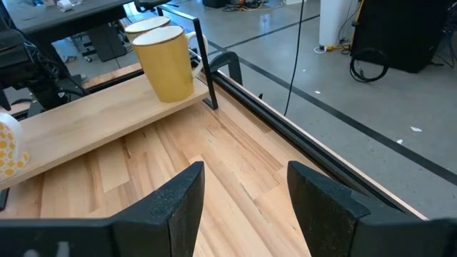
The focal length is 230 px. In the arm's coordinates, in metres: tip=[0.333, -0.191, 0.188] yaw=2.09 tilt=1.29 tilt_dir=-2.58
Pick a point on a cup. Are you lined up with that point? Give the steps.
Cup: pixel (13, 153)
Where the gripper would land if lowered straight down: below the image
Gap right in the image: about -0.347 m
Gap up in the image: about 0.174 m
Image right, in the arm's axes = (cos(yaw), sin(yaw)) = (cos(2.09), sin(2.09)) = (-0.496, 0.868)
Image up, in the arm's axes = (-sin(yaw), cos(yaw)) = (-0.868, -0.496)
Move = gap right * image right + gap up * image up = -0.347 * (-0.496, 0.868) + 0.174 * (-0.868, -0.496) = (0.021, -0.387) m
New position = tip + move = (0.333, -0.191) + (0.021, -0.387) = (0.354, -0.578) m
Distance to move = sqrt(0.021^2 + (-0.387)^2) = 0.388 m
Lined up (within 0.02 m)? 0.388 >= 0.02, so no
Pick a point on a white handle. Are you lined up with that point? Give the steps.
White handle: pixel (189, 36)
Where the gripper would land if lowered straight down: below the image
Gap right in the image: about -0.083 m
Gap up in the image: about 0.352 m
Image right, in the arm's axes = (cos(yaw), sin(yaw)) = (cos(2.09), sin(2.09)) = (-0.496, 0.868)
Image up, in the arm's axes = (-sin(yaw), cos(yaw)) = (-0.868, -0.496)
Move = gap right * image right + gap up * image up = -0.083 * (-0.496, 0.868) + 0.352 * (-0.868, -0.496) = (-0.264, -0.247) m
New position = tip + move = (0.333, -0.191) + (-0.264, -0.247) = (0.069, -0.438) m
Distance to move = sqrt((-0.264)^2 + (-0.247)^2) = 0.362 m
Lined up (within 0.02 m)? 0.362 >= 0.02, so no
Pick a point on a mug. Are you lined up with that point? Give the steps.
Mug: pixel (161, 47)
Where the gripper would land if lowered straight down: below the image
Gap right in the image: about -0.125 m
Gap up in the image: about 0.306 m
Image right, in the arm's axes = (cos(yaw), sin(yaw)) = (cos(2.09), sin(2.09)) = (-0.496, 0.868)
Image up, in the arm's axes = (-sin(yaw), cos(yaw)) = (-0.868, -0.496)
Move = gap right * image right + gap up * image up = -0.125 * (-0.496, 0.868) + 0.306 * (-0.868, -0.496) = (-0.204, -0.260) m
New position = tip + move = (0.333, -0.191) + (-0.204, -0.260) = (0.129, -0.451) m
Distance to move = sqrt((-0.204)^2 + (-0.260)^2) = 0.330 m
Lined up (within 0.02 m)? 0.330 >= 0.02, so no
